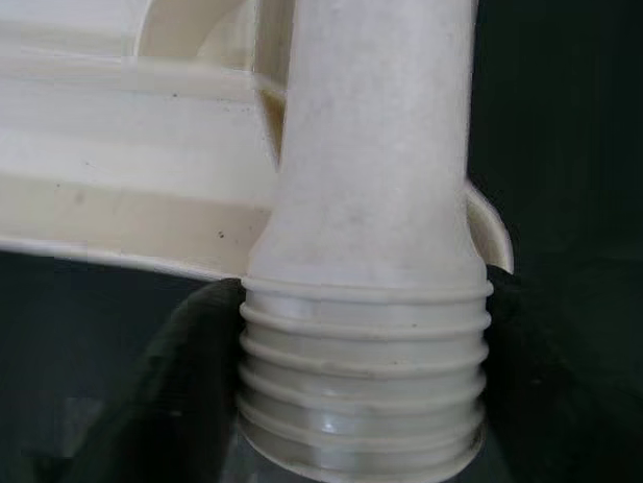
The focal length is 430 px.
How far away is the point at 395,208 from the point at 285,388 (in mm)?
37

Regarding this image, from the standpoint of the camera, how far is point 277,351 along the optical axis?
2.92 inches

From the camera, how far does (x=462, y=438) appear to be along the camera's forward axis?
0.074 m

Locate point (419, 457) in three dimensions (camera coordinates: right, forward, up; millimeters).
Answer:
(16, 70, -36)

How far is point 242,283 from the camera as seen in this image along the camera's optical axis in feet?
0.274

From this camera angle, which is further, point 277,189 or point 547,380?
point 277,189

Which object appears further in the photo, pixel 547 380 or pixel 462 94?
pixel 462 94

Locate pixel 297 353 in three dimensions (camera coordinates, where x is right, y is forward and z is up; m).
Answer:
(-0.004, 0.072, -0.019)

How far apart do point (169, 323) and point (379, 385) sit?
38mm

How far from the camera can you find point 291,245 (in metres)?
0.077

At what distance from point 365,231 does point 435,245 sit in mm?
12

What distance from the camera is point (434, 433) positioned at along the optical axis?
0.071m

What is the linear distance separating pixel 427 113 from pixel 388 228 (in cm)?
2.4

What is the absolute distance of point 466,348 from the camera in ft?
0.241

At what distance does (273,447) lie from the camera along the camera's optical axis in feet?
0.249

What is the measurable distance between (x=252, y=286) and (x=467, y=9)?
6.9 centimetres

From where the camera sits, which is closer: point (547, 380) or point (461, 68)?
point (547, 380)

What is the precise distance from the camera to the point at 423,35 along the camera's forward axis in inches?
3.07

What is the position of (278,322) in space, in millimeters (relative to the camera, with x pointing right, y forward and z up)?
(-7, 73, -14)

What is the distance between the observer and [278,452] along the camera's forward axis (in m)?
0.075

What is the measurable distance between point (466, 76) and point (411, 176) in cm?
3.0
